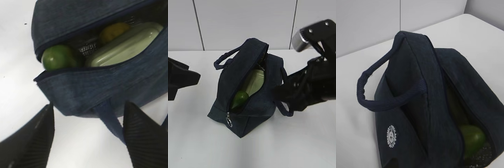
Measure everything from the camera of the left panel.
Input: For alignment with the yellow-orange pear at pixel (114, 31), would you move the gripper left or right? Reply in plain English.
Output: The yellow-orange pear at pixel (114, 31)? right.
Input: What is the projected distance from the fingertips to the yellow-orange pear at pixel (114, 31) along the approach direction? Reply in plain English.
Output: 0.227 m from the fingertips.
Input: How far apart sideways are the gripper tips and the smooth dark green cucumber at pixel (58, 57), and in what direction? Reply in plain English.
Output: About 0.031 m to the left.
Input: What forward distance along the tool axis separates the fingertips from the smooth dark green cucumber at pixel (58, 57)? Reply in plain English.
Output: That'd be 0.081 m.
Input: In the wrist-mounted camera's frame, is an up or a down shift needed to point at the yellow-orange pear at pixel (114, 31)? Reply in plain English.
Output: Up, in its own frame.
